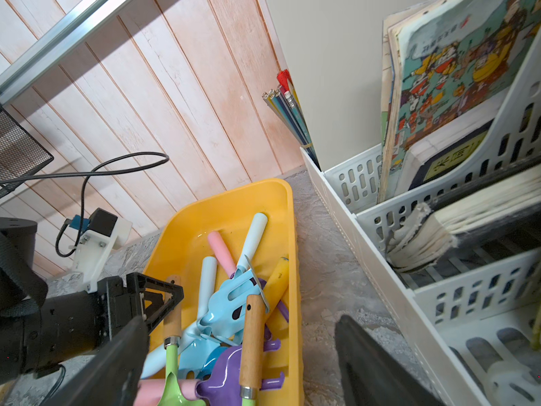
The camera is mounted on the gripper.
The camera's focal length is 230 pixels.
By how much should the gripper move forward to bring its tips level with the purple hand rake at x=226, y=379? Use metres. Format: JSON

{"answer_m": 0.075}

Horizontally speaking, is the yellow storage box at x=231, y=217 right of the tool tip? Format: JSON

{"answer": false}

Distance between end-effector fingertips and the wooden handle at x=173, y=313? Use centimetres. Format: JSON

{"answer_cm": 23.5}

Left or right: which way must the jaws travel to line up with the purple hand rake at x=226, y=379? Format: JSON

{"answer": "left"}

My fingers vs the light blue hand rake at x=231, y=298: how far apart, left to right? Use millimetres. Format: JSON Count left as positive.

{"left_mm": 19}

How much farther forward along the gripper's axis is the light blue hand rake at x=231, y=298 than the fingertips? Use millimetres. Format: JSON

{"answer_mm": 158}

